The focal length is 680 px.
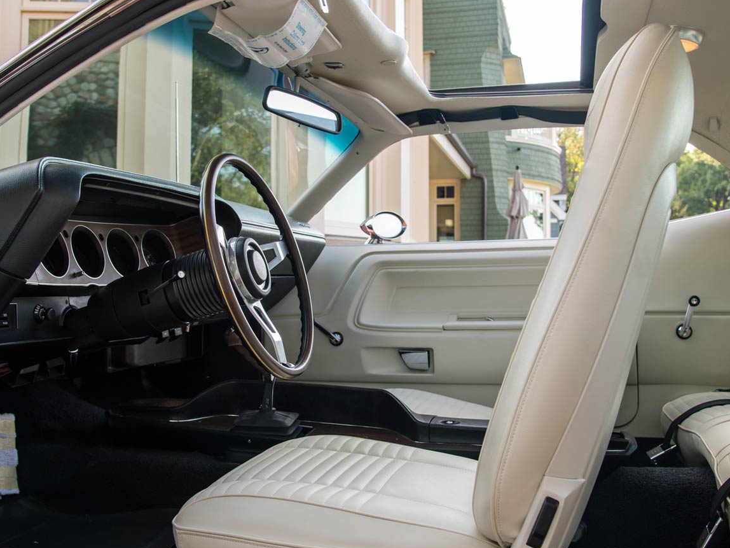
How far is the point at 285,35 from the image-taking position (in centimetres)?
134

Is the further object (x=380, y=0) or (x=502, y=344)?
(x=380, y=0)

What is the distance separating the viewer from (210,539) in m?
1.20

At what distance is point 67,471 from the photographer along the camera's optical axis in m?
2.08

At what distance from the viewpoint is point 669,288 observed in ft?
6.84

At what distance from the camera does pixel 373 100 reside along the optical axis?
217 cm

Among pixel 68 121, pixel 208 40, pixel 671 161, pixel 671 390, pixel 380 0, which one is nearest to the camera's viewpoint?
pixel 671 161

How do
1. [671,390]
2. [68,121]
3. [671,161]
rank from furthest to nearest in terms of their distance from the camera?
[68,121]
[671,390]
[671,161]

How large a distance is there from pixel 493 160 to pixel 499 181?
232 millimetres

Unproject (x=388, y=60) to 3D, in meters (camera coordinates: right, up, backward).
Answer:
(0.06, 0.60, -1.93)

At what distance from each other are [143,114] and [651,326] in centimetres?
422

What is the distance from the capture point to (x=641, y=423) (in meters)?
2.09

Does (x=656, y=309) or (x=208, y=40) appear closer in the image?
(x=656, y=309)

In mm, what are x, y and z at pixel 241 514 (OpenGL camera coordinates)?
(-218, -424, -1197)

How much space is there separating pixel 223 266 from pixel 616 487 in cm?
101

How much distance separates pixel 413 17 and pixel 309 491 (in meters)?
8.01

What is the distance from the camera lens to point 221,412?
2242mm

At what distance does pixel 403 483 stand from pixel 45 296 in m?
1.08

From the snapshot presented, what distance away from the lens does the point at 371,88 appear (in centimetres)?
211

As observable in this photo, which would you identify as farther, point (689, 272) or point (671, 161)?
point (689, 272)

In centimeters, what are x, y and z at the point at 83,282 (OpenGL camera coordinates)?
(-77, -2, -181)

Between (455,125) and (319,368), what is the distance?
3.16ft

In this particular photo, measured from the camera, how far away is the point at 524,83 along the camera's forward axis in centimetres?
217
